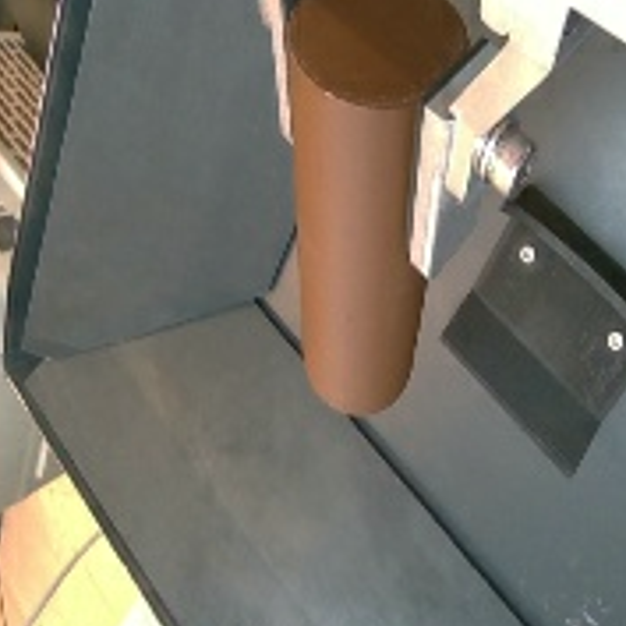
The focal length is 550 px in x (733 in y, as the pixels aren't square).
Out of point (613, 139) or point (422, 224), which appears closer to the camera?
point (422, 224)

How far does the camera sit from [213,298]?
0.543 metres

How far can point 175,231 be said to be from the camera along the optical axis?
1.653 ft

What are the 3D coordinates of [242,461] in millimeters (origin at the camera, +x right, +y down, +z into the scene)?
(-64, 102, 515)

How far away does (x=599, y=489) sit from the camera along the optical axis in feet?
1.349

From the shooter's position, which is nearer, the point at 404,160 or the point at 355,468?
the point at 404,160

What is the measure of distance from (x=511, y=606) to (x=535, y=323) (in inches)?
7.66

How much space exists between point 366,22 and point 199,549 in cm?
44.4

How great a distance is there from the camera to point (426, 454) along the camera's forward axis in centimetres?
48.9

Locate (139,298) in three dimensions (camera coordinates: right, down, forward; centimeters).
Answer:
(-16.4, -1.1, 53.5)

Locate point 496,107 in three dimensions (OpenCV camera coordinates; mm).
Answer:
(34, -28, 98)

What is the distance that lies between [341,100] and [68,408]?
1.673 ft

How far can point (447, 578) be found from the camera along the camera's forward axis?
47.2 cm

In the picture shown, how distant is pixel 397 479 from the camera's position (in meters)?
0.498

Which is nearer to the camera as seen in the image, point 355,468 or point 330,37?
point 330,37

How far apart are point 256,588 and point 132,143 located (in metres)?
0.301

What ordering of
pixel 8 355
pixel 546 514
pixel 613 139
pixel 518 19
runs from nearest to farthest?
1. pixel 518 19
2. pixel 613 139
3. pixel 546 514
4. pixel 8 355

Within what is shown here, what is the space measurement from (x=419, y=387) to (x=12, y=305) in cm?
39.7

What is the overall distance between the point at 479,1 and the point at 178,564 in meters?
0.426

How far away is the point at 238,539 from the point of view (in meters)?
0.497

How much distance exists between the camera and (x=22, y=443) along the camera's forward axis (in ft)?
2.488

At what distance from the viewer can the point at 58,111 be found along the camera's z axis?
46.0cm

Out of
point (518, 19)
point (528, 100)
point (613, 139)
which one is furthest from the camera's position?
point (528, 100)
